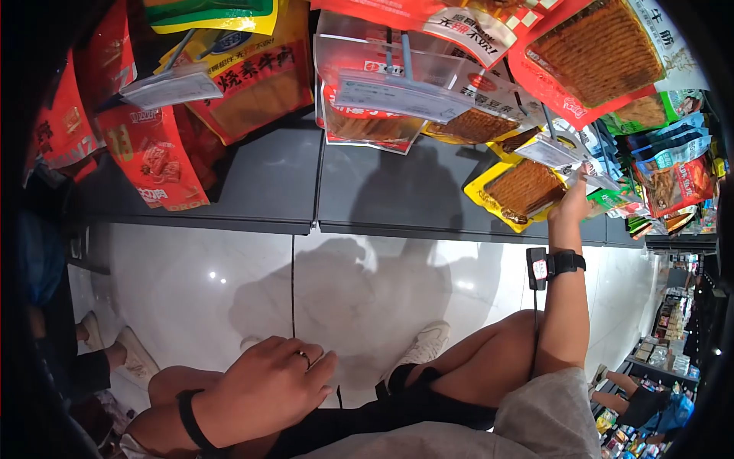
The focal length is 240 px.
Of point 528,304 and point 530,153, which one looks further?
point 528,304

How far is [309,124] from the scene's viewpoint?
16.96 inches

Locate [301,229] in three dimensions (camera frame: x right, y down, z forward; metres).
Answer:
(-0.148, -0.006, 0.443)

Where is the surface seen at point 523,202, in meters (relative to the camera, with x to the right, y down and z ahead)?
(0.304, -0.064, 0.421)

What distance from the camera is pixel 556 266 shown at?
28.8 centimetres

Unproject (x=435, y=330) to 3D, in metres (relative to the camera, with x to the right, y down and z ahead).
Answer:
(0.169, 0.287, 0.641)

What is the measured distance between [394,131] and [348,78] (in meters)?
0.26

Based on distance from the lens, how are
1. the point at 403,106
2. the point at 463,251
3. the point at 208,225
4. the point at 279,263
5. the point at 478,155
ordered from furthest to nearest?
the point at 463,251 → the point at 279,263 → the point at 478,155 → the point at 208,225 → the point at 403,106

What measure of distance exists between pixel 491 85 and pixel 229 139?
427mm

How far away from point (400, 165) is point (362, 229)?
0.15m

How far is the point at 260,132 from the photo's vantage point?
15.83 inches

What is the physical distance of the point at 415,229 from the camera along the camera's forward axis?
1.608ft

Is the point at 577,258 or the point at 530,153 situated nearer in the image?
the point at 530,153

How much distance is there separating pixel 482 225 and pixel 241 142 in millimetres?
565

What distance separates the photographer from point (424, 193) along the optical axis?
481 mm

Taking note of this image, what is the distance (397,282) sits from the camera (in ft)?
2.14

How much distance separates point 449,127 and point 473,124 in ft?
0.19

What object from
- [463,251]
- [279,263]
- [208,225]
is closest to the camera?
[208,225]

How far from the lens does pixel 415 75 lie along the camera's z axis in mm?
224

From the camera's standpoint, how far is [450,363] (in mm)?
410

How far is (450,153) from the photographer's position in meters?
0.50

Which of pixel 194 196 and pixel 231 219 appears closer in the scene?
pixel 194 196

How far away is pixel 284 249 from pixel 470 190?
1.553 feet
